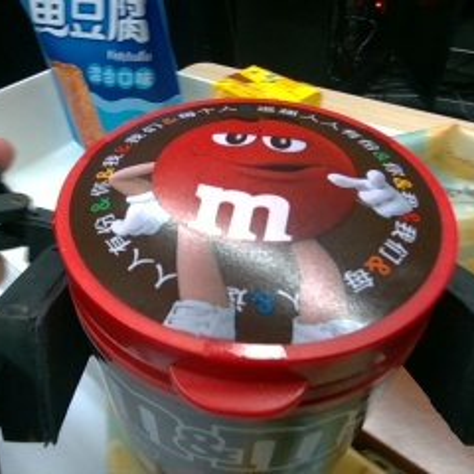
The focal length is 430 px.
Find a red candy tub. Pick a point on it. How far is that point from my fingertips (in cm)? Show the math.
Where the fingertips would meet: pixel (234, 261), depth ≈ 11.2 cm
Red candy tub: pixel (255, 222), depth ≈ 6.9 cm
Forward = object depth - fingertip depth = 6.9 - 11.2 = -4.3 cm
Right of the fingertips ≈ 0.0 cm
Down from the fingertips ≈ -0.9 cm
Straight-line distance = √(forward² + right² + down²) = √((-4.3)² + 0.0² + (-0.9)²) = 4.4 cm
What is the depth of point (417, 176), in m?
0.078
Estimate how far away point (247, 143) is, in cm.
8.4
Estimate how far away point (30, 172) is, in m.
0.426
